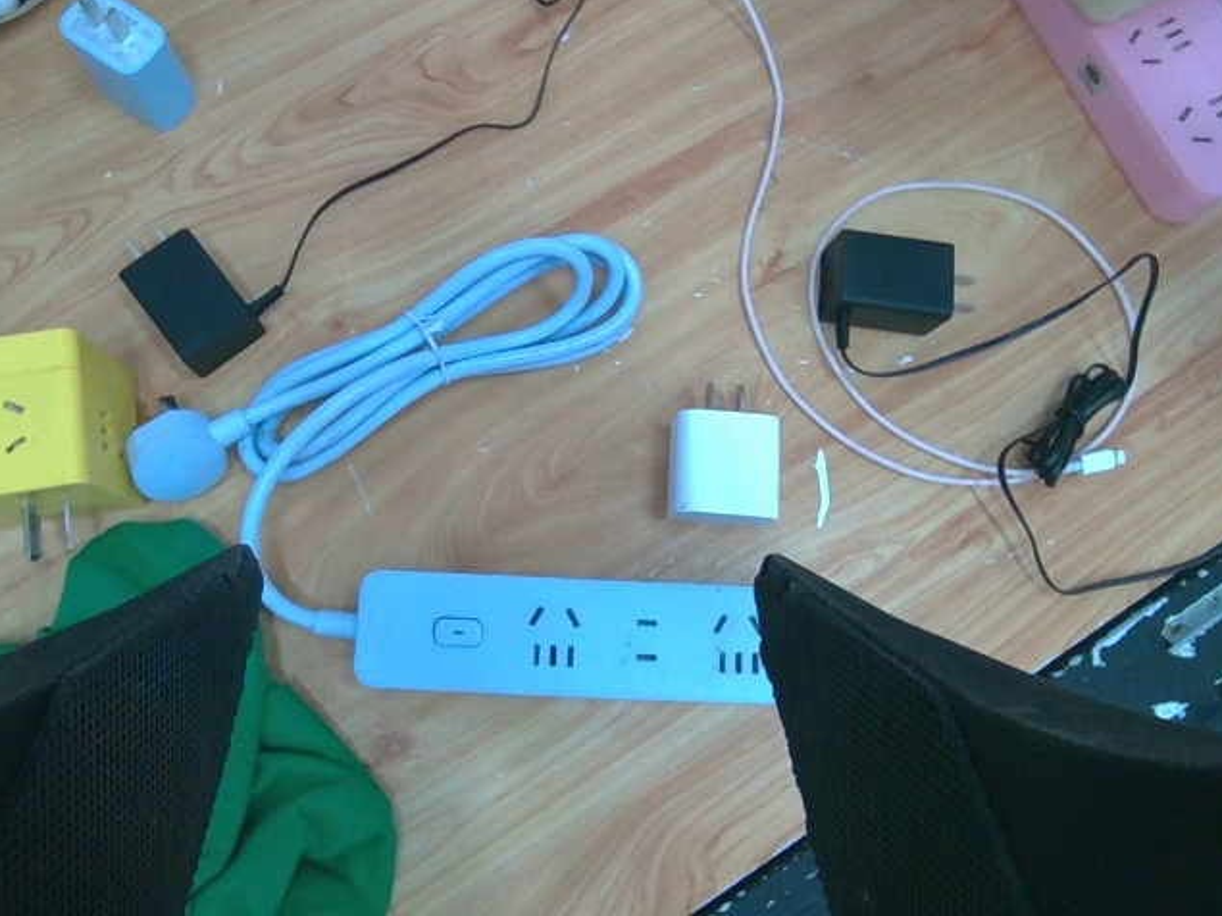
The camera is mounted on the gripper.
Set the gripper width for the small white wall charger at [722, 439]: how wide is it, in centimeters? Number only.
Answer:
4.2
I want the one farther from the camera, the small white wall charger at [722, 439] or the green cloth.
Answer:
small white wall charger
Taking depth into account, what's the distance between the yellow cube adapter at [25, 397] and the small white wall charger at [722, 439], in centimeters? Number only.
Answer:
25.8
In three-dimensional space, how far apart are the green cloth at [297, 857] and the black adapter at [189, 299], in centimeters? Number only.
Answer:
21.5
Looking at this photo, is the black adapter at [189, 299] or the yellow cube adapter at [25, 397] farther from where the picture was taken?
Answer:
black adapter
